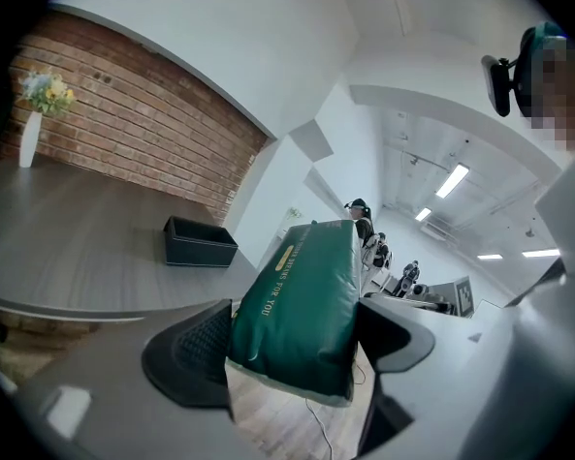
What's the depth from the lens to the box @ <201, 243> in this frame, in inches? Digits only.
14.2
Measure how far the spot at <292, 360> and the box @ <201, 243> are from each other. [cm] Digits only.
37.8
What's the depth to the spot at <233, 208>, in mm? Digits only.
1079
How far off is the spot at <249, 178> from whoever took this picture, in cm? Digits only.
102.9
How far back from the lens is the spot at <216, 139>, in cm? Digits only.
78.9
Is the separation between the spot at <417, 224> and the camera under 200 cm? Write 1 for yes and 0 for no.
0
